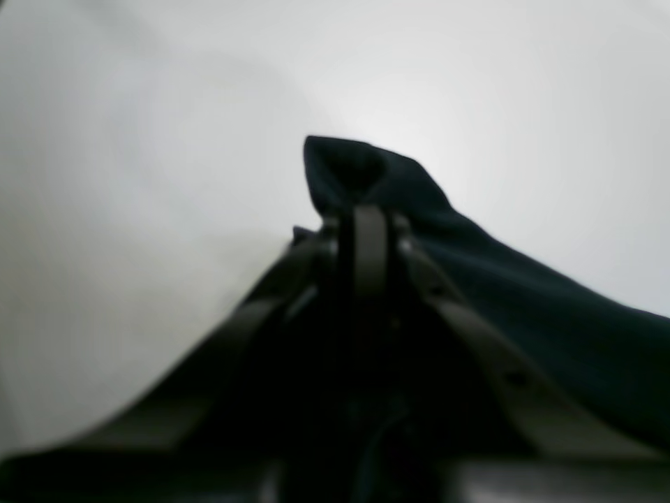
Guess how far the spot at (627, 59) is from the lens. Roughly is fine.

0.26 m

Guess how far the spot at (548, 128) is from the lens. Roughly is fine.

0.24 m

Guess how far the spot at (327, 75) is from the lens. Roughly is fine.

0.24 m

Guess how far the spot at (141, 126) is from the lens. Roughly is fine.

0.22 m

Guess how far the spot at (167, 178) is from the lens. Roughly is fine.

0.21 m

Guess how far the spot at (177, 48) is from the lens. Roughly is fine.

0.24 m

